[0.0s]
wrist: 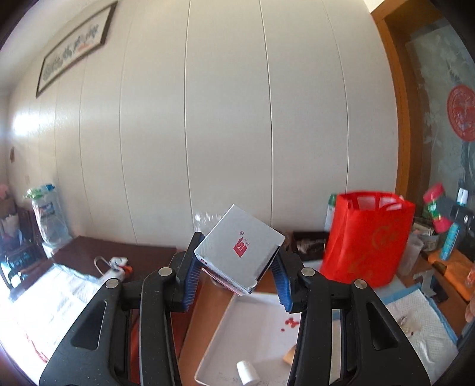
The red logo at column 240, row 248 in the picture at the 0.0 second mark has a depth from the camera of 84 millimetres.
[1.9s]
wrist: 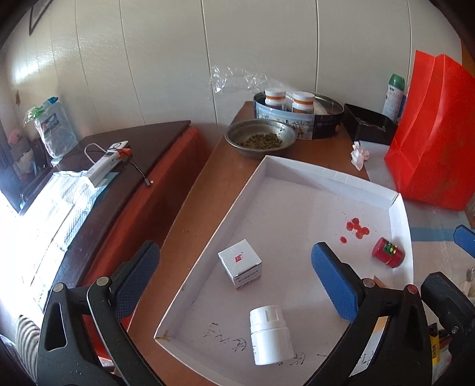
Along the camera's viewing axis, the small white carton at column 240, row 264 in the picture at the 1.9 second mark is 162 millimetres out.
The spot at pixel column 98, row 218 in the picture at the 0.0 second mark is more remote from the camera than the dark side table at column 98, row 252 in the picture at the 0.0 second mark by 158 millimetres.
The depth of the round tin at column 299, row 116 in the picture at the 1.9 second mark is 366 millimetres.
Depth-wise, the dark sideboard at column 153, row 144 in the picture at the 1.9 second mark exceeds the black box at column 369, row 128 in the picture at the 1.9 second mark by 268 millimetres.
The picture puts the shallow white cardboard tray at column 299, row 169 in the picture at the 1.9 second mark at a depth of 285 millimetres.
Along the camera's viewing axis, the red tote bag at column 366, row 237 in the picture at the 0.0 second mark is 372 millimetres out.
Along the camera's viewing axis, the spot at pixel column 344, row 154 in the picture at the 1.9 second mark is 357 millimetres out.
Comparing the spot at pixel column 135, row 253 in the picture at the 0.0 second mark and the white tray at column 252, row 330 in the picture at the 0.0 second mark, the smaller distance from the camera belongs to the white tray at column 252, row 330 in the picture at the 0.0 second mark.
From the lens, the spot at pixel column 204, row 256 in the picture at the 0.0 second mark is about 80 millimetres away.
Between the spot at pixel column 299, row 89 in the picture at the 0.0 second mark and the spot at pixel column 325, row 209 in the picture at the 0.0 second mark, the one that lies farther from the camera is the spot at pixel column 325, row 209 in the picture at the 0.0 second mark.
